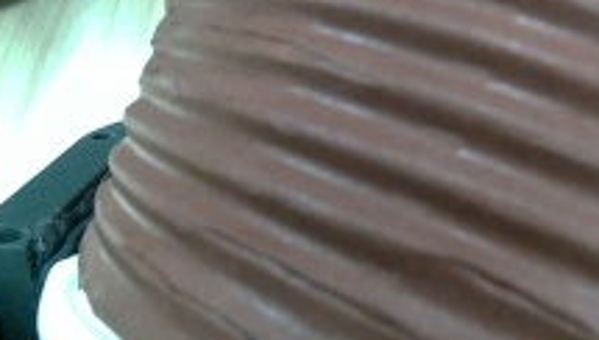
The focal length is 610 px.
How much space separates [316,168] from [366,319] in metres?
0.01

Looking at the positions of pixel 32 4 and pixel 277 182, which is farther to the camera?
pixel 32 4

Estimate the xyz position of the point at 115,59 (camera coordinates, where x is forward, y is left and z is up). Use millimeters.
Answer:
(214, 62, 38)

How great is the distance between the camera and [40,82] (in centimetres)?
20.9

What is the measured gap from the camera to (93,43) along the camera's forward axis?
0.705ft

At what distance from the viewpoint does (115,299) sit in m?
0.06

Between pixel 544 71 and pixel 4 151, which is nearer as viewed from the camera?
pixel 544 71

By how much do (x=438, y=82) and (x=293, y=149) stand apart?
0.01 meters

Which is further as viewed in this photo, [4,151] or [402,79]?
[4,151]

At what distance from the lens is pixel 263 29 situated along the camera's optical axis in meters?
0.06

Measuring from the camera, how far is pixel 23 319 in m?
0.08

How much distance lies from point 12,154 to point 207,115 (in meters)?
0.16

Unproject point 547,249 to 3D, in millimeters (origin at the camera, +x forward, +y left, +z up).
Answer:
(47, -20, -6)

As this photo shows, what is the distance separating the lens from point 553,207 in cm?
4.7

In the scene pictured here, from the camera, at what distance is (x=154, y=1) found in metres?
0.22

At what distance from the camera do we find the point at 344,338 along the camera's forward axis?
0.05 metres

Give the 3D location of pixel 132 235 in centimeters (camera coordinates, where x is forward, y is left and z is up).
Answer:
(6.4, 1.7, -0.7)

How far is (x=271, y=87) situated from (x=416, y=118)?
0.047 feet

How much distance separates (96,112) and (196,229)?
16.1 cm

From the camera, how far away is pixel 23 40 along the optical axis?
213 mm
